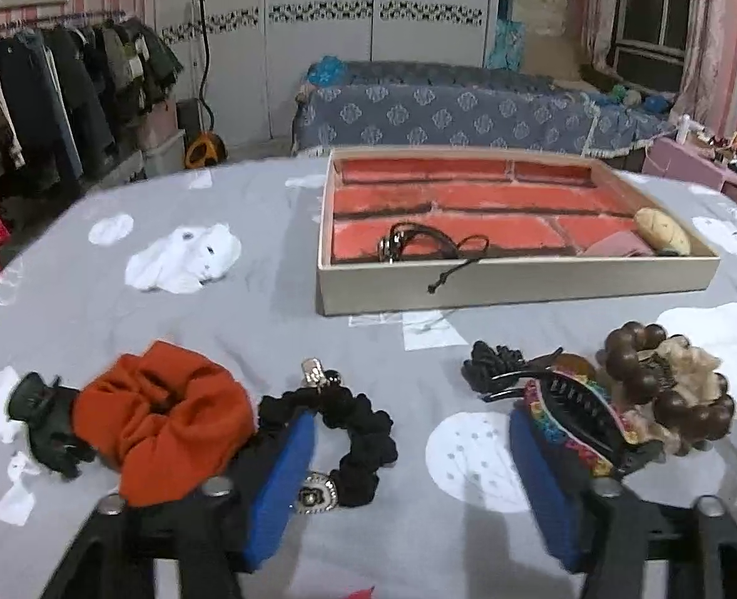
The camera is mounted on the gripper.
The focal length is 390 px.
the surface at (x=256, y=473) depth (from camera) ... 8 centimeters
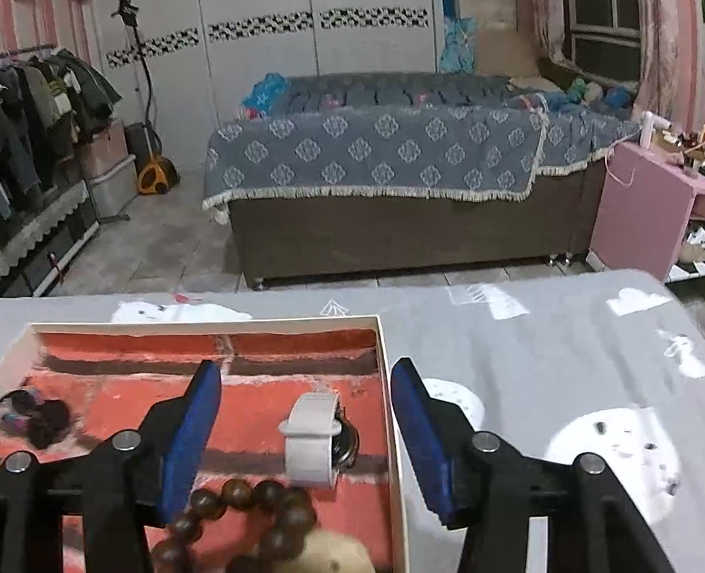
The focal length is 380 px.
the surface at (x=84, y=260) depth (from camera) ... 189 centimeters
